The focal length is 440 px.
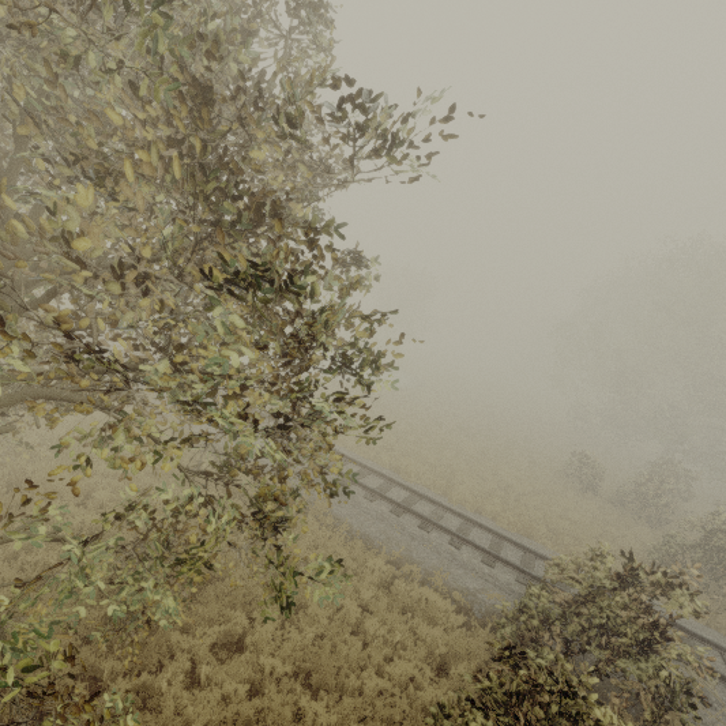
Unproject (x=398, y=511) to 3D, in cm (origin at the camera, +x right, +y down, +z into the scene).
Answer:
(110, 472, 1390)

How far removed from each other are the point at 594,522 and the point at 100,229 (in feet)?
71.1

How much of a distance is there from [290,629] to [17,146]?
869 centimetres

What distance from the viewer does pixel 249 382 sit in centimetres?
356

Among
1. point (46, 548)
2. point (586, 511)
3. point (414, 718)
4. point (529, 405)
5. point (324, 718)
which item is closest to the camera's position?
point (324, 718)

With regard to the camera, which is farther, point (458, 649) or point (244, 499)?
point (244, 499)

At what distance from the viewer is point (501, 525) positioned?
52.0 ft

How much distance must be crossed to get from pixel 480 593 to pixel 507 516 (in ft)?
16.5

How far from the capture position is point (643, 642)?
315 inches

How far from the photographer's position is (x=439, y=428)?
2639 cm

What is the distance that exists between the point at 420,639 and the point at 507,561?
14.0 feet

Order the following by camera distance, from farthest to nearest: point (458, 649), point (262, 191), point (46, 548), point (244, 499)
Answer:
1. point (244, 499)
2. point (458, 649)
3. point (46, 548)
4. point (262, 191)

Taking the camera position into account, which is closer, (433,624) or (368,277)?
(368,277)

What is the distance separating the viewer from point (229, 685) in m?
7.02

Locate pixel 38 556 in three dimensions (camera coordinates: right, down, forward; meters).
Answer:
(-6.10, 3.64, 8.00)

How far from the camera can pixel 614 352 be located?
3430 centimetres

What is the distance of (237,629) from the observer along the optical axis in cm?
813

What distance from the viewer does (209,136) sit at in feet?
12.1

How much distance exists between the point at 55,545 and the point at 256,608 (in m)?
4.08

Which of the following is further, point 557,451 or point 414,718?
point 557,451

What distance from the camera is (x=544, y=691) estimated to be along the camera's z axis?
19.5 ft
